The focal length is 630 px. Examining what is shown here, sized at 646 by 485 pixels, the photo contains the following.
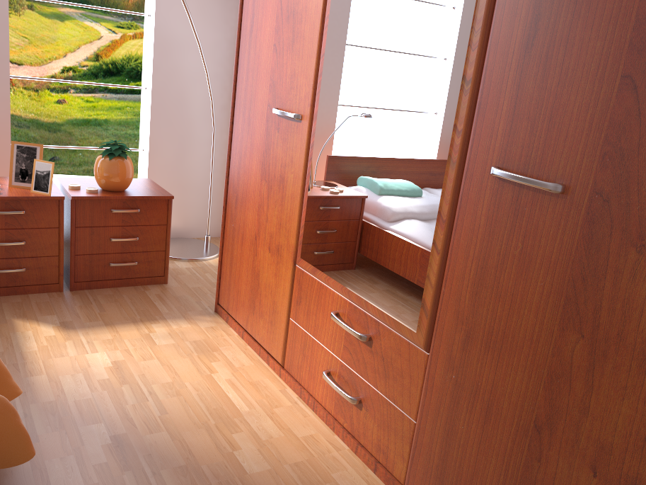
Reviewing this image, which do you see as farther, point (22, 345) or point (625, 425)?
point (22, 345)

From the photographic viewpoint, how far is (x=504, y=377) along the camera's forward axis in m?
1.34

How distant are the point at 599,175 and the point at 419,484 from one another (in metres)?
0.90

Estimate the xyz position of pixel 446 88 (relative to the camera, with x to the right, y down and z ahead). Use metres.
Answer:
(0.28, -0.35, 1.45)

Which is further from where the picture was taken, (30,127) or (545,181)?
(30,127)

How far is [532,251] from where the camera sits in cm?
126

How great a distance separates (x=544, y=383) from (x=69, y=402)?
139 centimetres

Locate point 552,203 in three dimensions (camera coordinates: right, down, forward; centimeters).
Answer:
(44, -8, 122)

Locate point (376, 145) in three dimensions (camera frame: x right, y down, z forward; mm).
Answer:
(142, -259, 1680)

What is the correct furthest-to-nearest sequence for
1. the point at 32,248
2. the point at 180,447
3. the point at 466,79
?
the point at 32,248 → the point at 180,447 → the point at 466,79

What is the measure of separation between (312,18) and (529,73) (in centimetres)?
89

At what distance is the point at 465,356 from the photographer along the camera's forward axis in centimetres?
143

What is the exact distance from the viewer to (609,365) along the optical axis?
1.13 meters

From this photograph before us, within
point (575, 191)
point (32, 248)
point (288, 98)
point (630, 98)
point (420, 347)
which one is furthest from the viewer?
point (32, 248)

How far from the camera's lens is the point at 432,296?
152cm

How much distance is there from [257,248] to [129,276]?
2.72 ft

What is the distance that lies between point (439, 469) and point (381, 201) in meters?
0.69

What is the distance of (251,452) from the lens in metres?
1.78

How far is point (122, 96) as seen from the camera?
5.03 m

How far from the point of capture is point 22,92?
4804 millimetres

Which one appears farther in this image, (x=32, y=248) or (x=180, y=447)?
(x=32, y=248)

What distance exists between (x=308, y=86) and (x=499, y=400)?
112 centimetres

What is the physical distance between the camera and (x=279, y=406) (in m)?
2.03
